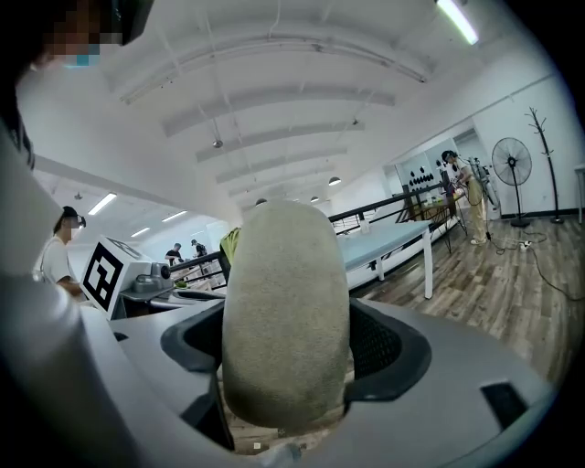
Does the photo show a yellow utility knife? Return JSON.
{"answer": false}
Range to the beige cushion in m? Return JSON.
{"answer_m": 0.08}
